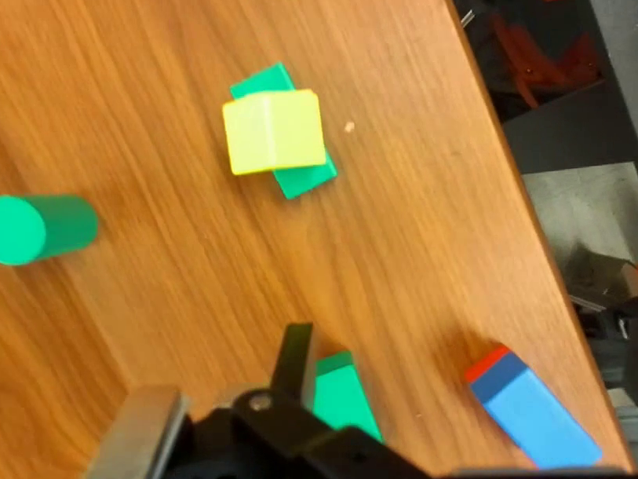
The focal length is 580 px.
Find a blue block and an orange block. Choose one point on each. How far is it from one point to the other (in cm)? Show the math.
Blue block: pixel (541, 417), depth ~ 29.9 cm
Orange block: pixel (486, 364), depth ~ 32.3 cm
Gap across the image ~ 3.3 cm
Depth gap = 32.3 - 29.9 = 2.4 cm
Straight-line distance = sqrt(gap across the image**2 + depth gap**2) = sqrt(3.3**2 + 2.4**2) = 4.1 cm
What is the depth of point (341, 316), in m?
0.325
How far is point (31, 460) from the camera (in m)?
0.324
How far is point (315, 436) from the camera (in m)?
0.098
